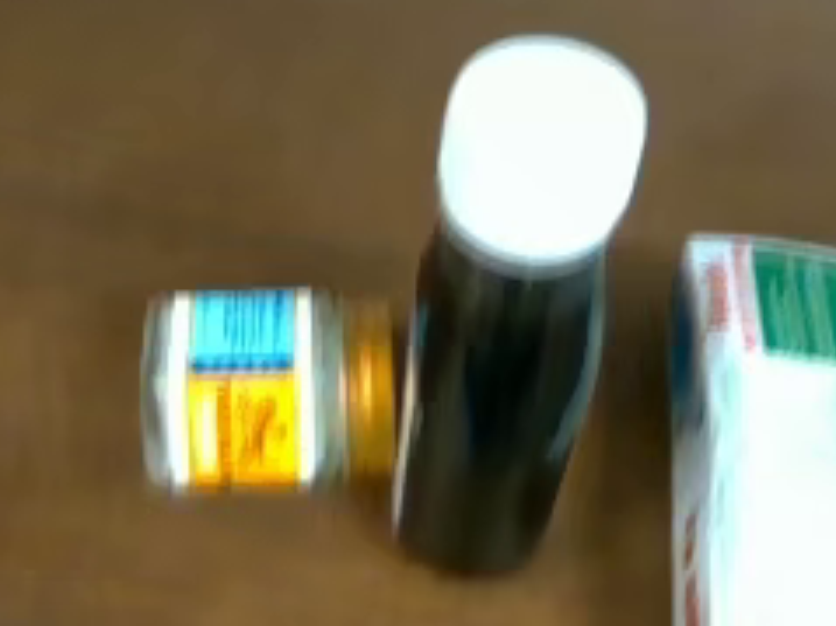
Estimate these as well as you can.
Report the point-to-point distance between the green label at (834, 299) and the white cap at (547, 99). [millimetres] Format: JSON

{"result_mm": 120}

Can you estimate how wide the white cap actually is (millimetres)? Format: JSON

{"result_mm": 29}

What's the depth to the green label (millimetres)? Format: JSON

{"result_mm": 257}

Range to the white cap (millimetres)? Format: JSON

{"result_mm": 171}

How far away from the viewer does the small yellow-labelled jar sit (millimetres)? Format: JSON

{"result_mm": 226}

